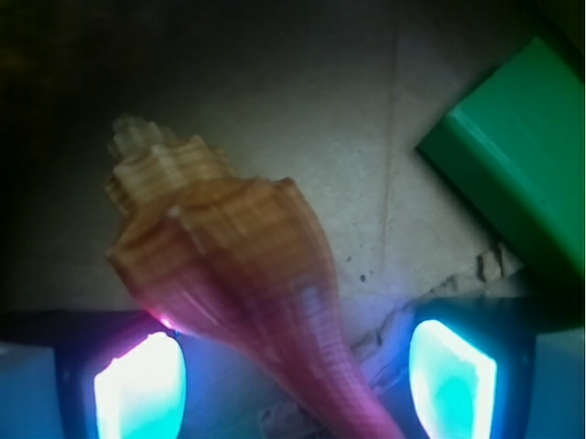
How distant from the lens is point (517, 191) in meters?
0.051

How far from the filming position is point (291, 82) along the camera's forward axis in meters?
0.066

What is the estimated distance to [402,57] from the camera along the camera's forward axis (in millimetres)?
65

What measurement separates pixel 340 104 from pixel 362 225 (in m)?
0.027

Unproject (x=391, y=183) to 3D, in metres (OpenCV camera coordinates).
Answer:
(0.024, -0.009, 0.063)

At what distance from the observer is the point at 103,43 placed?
0.226ft

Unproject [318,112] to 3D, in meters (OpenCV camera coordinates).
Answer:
(0.009, -0.024, 0.065)

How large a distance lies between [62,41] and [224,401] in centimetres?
9.6

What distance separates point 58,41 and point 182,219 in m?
0.066

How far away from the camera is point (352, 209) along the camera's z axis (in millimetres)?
63

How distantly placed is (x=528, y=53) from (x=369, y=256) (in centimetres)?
5.1

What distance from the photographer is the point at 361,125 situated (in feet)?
0.212

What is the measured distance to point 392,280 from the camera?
0.202 feet

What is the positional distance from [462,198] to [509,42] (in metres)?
0.040

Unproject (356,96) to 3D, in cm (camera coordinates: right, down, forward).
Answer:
(1.7, -2.8, 6.5)

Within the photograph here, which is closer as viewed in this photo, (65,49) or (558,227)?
(558,227)

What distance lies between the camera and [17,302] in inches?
2.58

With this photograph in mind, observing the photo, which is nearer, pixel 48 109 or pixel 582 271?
pixel 582 271

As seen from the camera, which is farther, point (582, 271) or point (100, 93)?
point (100, 93)

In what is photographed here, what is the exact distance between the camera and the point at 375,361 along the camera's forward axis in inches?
2.37

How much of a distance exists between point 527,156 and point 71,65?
0.101m
